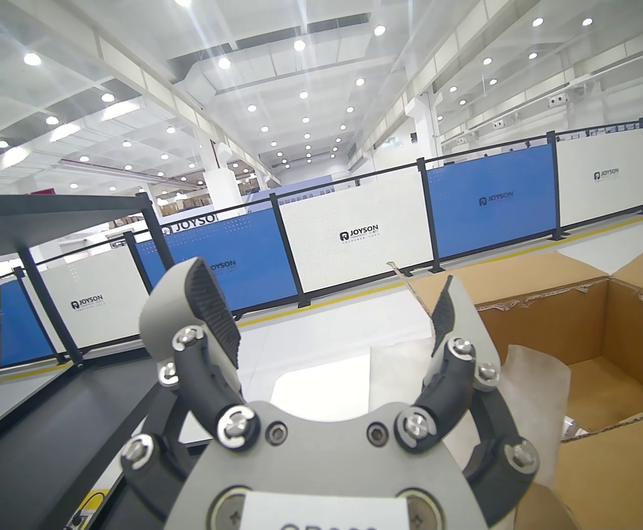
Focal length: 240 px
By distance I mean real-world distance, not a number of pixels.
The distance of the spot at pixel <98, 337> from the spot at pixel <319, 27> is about 7.58 m.
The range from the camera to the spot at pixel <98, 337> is 2.42 m.
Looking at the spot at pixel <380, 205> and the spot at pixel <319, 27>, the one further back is the spot at pixel <319, 27>.
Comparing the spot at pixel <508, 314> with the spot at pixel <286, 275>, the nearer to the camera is the spot at pixel <508, 314>.
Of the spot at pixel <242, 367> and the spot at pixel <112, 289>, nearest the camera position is the spot at pixel <242, 367>.
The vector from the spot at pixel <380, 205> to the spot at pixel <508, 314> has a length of 2.12 m.
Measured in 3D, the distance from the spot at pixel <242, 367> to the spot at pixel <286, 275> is 1.02 m.
